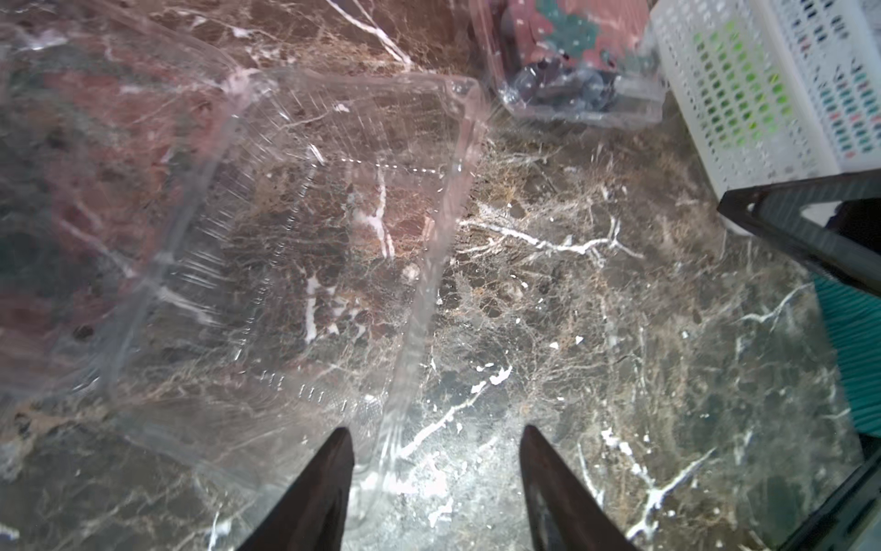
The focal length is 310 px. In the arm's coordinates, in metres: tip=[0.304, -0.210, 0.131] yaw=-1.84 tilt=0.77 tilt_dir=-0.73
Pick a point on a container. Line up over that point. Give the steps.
Container: at (573, 62)
Going straight down, the gripper lands at: (362, 387)
Error right in the image ≈ 0.117 m
Error up in the image ≈ 0.198 m
Image right, in the arm's axes = (cos(yaw), sin(yaw)) = (cos(-1.84), sin(-1.84)) = (-0.266, -0.964)
Image up, in the arm's axes = (-sin(yaw), cos(yaw)) = (0.964, -0.266)
Move = error right · image right + error up · image up = 0.117 · (-0.266, -0.964) + 0.198 · (0.964, -0.266) = (0.160, -0.165) m
New position = tip + move = (0.304, -0.210) + (0.160, -0.165) = (0.464, -0.375) m
Length of the move = √(0.160² + (-0.165)²) = 0.230 m
Lined up already (within 0.02 m)? 0.230 ≥ 0.02, so no
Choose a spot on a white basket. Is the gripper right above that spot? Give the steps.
White basket: at (772, 67)
Going straight down, the gripper lands at: (362, 387)
Error right in the image ≈ 0.343 m
Error up in the image ≈ 0.253 m
Image right, in the arm's axes = (cos(yaw), sin(yaw)) = (cos(-1.84), sin(-1.84)) = (-0.266, -0.964)
Image up, in the arm's axes = (-sin(yaw), cos(yaw)) = (0.964, -0.266)
Move = error right · image right + error up · image up = 0.343 · (-0.266, -0.964) + 0.253 · (0.964, -0.266) = (0.153, -0.398) m
New position = tip + move = (0.304, -0.210) + (0.153, -0.398) = (0.457, -0.608) m
Length of the move = √(0.153² + (-0.398)²) = 0.426 m
Lined up (within 0.02 m)? 0.426 ≥ 0.02, so no
